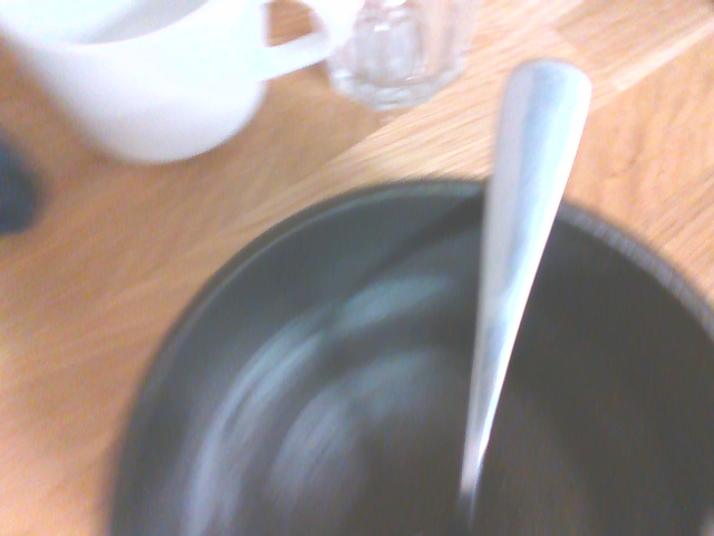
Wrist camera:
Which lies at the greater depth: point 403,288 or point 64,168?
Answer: point 64,168
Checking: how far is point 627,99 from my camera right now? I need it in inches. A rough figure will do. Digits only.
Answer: 13
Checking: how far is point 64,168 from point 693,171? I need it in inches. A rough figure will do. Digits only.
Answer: 11
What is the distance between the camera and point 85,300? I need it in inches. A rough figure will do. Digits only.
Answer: 11
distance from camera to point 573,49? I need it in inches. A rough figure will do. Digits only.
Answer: 13
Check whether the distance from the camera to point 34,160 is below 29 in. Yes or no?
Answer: yes
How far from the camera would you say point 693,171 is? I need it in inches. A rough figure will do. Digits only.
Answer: 12
